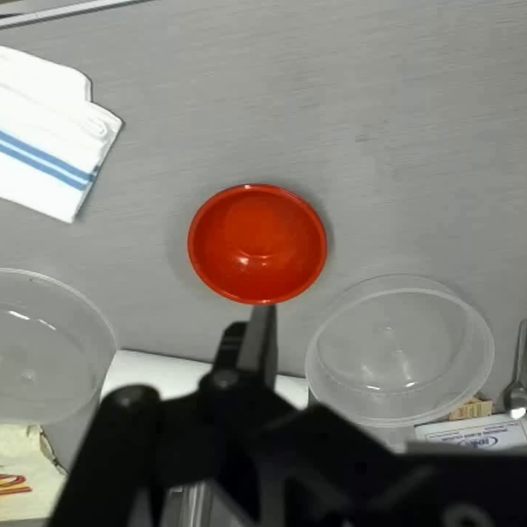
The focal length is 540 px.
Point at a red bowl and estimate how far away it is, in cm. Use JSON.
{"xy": [256, 242], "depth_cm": 68.0}
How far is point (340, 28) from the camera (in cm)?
55.1
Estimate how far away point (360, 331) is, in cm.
78.2
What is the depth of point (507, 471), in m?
0.09
